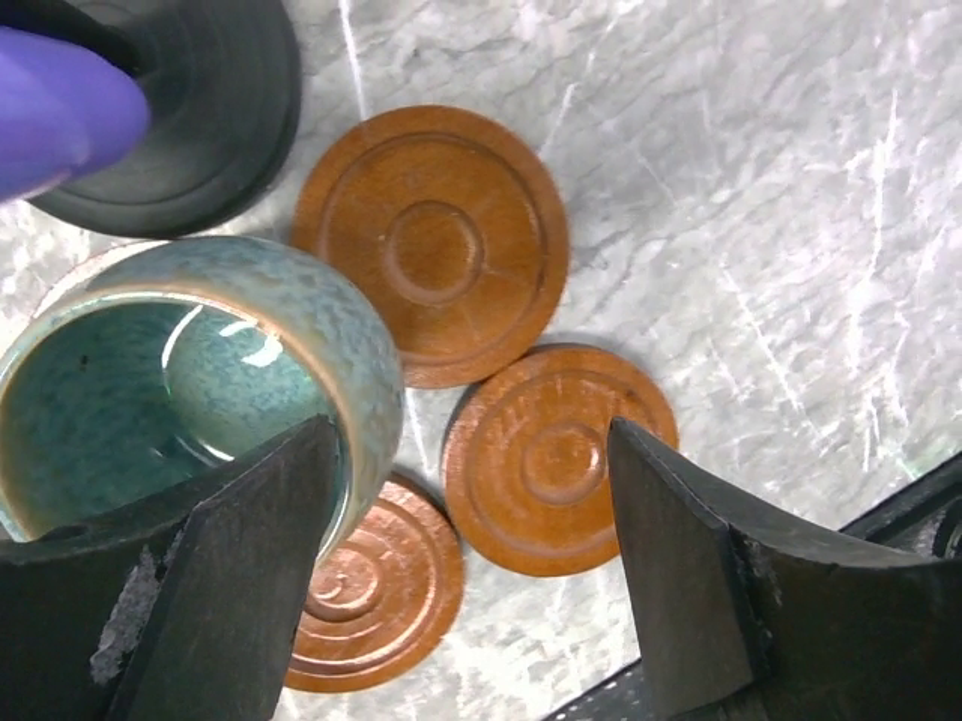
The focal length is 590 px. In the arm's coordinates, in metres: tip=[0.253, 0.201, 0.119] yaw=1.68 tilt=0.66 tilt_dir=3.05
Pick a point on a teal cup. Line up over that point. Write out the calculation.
Teal cup: at (199, 346)
Spot straight below the gripper: (446, 349)
Offset right in the image ~ -0.090 m
Offset up in the image ~ 0.008 m
Image right, in the arm's axes = (cos(yaw), sin(yaw)) = (cos(1.68), sin(1.68)) = (-0.109, 0.994)
Image up, in the arm's axes = (-sin(yaw), cos(yaw)) = (-0.994, -0.109)
Move = offset right * image right + offset up * image up = -0.090 * (-0.109, 0.994) + 0.008 * (-0.994, -0.109) = (0.002, -0.090) m
New position = tip + move = (0.253, 0.201) + (0.002, -0.090) = (0.255, 0.111) m
Distance to move = sqrt(0.002**2 + (-0.090)**2) = 0.090 m
Lined up before moving (within 0.02 m)? 0.090 >= 0.02, so no
